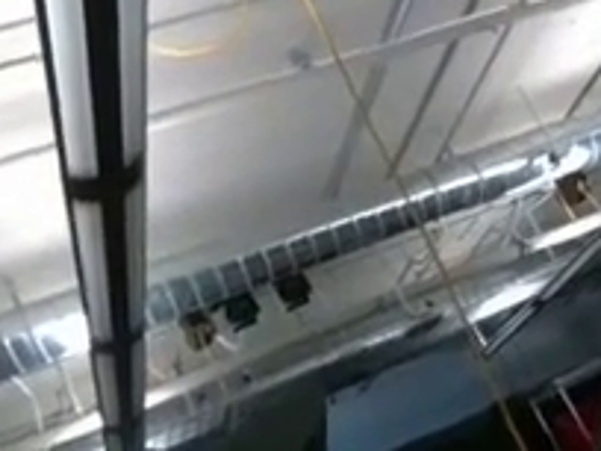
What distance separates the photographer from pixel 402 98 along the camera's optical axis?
4.289 m

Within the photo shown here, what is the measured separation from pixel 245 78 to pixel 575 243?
8.539 feet

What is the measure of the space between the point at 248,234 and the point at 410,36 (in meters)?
1.394

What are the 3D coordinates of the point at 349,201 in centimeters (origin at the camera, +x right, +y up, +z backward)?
(25.1, 11.4, -472.6)

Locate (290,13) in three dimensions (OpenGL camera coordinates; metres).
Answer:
(-0.029, 0.761, -3.470)

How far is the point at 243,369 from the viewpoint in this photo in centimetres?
503.7

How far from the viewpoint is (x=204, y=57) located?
3.448 metres

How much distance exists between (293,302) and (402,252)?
68.4cm

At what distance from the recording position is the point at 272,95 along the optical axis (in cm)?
385.7

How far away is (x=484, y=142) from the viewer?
196.33 inches

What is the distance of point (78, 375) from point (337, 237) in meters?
1.400

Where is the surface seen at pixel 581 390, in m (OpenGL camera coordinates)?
(1.493, -0.873, -4.911)

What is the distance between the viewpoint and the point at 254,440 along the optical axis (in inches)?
3.50

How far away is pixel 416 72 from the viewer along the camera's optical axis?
414.4cm

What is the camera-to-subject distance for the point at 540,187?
5.225 meters

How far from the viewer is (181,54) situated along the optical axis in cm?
337.9
